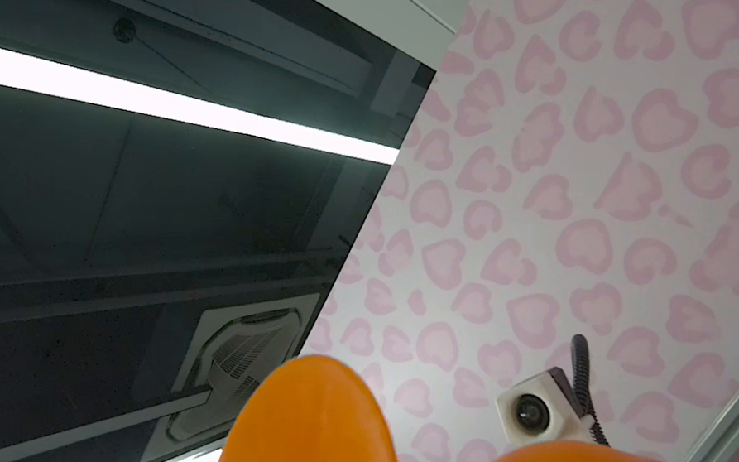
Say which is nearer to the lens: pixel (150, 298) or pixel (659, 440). Pixel (659, 440).
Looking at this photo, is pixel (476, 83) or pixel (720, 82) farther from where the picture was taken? Pixel (476, 83).
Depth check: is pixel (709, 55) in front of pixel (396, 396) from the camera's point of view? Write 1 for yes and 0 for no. 1
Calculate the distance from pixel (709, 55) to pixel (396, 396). 606 mm.
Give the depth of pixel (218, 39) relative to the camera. 2463 mm.
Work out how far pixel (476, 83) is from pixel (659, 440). 505 mm.
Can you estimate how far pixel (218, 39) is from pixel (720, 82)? 2195 mm.
